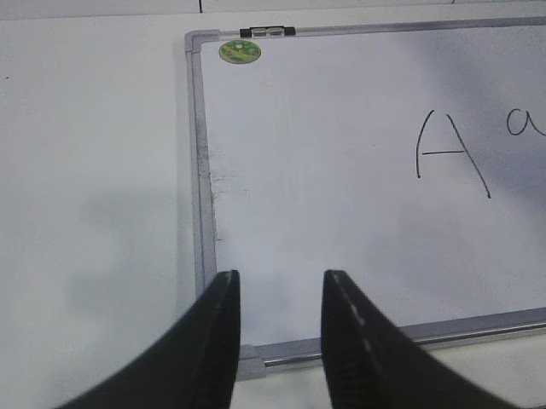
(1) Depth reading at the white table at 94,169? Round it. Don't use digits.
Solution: forty centimetres
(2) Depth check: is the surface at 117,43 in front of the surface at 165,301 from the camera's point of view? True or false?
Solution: false
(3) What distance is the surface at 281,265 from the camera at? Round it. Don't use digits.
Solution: thirty-four centimetres
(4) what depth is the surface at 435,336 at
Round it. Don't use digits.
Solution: thirty centimetres
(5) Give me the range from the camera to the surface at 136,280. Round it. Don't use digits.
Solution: thirty-three centimetres
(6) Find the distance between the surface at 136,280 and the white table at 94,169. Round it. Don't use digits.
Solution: thirteen centimetres
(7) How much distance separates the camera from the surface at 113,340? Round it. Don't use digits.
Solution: thirty centimetres
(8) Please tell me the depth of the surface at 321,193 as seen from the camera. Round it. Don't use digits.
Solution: thirty-eight centimetres
